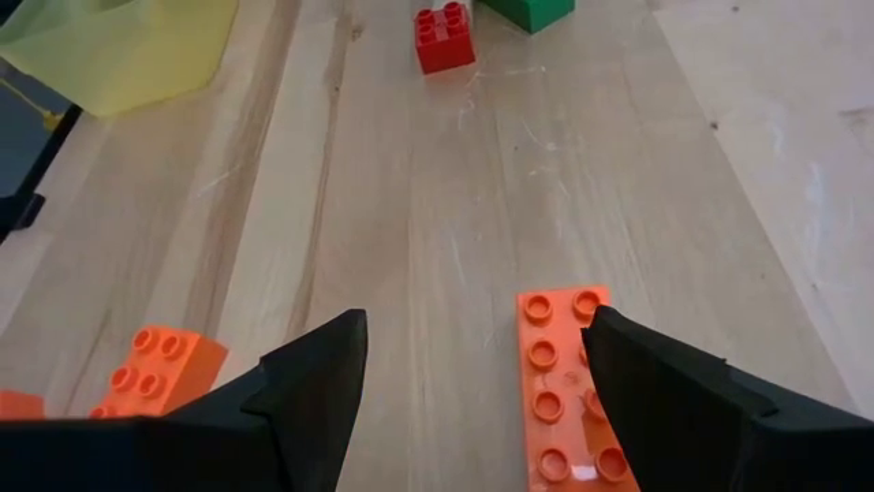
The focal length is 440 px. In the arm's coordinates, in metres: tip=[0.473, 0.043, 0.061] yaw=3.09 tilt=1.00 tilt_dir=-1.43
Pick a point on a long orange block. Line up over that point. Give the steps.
Long orange block: pixel (560, 397)
Where the gripper would land: (516, 395)
Error right in the picture ≈ 0.015 m
Error up in the picture ≈ -0.008 m
Picture right, in the arm's axes = (cos(yaw), sin(yaw)) = (cos(3.09), sin(3.09)) = (-0.999, 0.052)
Picture up, in the arm's axes = (-sin(yaw), cos(yaw)) = (-0.052, -0.999)
Move = error right × picture right + error up × picture up = 0.015 × (-0.999, 0.052) + (-0.008) × (-0.052, -0.999) = (-0.015, 0.009) m
New position = tip + move = (0.473, 0.043) + (-0.015, 0.009) = (0.458, 0.052) m
Distance to move = √((-0.015)² + 0.009²) = 0.017 m
Lined up before moving (within 0.02 m)? 0.017 < 0.02, so yes
